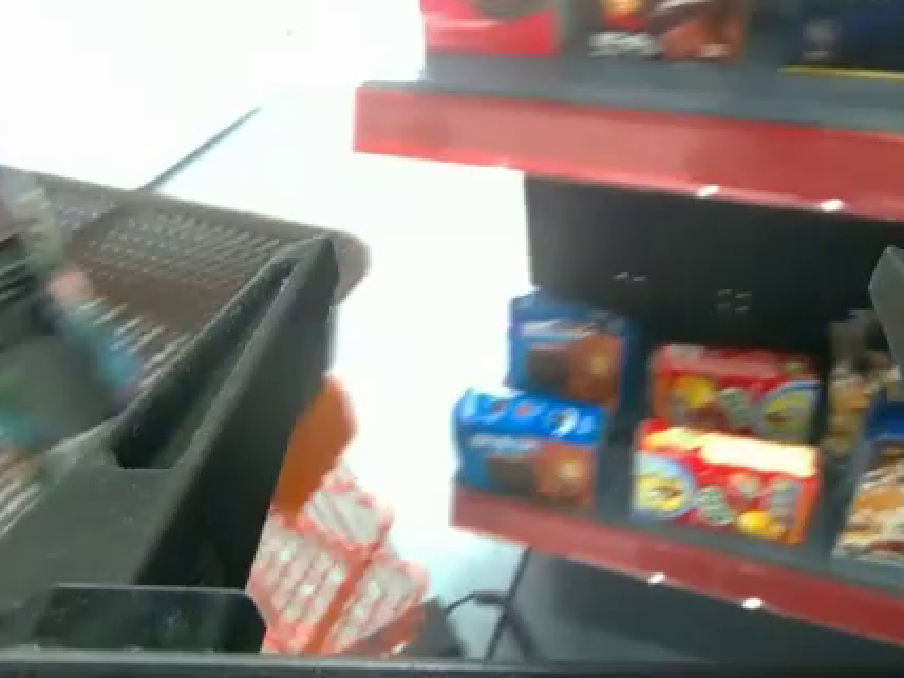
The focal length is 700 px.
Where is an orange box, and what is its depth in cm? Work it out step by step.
Location: (725, 480)
Endpoints: (634, 466), (817, 498)
Apparent size = √((817 - 634)² + (498 - 466)²) = 186 px
Physical size ≈ 15.2 cm
Distance = focal length · physical size / apparent size = 700 · 15.2 / 186 = 57.2 cm
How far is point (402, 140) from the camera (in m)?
0.41
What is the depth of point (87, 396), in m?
0.32
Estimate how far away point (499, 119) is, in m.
0.39
